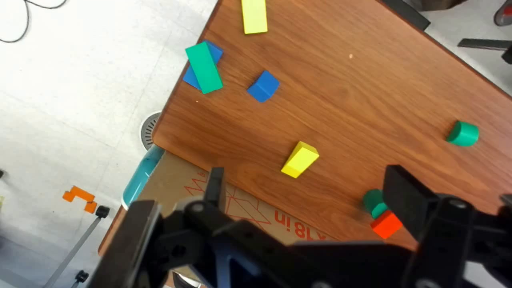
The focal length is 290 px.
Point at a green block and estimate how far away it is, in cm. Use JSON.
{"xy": [203, 66], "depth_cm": 36.4}
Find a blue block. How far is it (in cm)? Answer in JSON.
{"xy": [262, 90], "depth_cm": 40.3}
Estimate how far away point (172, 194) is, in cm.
40.5
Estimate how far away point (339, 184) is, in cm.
48.2
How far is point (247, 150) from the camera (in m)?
0.459
